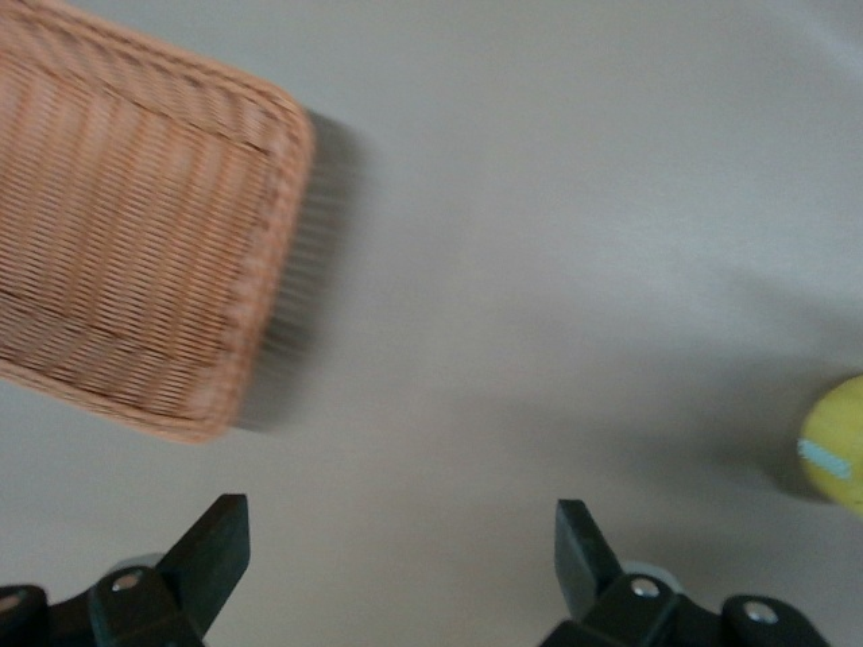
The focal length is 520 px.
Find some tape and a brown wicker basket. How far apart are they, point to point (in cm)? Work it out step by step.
Tape: pixel (839, 458), depth: about 37.3 cm
Brown wicker basket: pixel (256, 202), depth: about 38.6 cm
Offset in the image plane: about 46.3 cm
Depth offset = 38.6 - 37.3 = 1.3 cm
Straight-line distance = sqrt(offset in the image plane^2 + depth offset^2) = sqrt(46.3^2 + 1.3^2) = 46.3 cm
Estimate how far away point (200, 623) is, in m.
0.131
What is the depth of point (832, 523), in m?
0.419
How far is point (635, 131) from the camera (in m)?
0.377
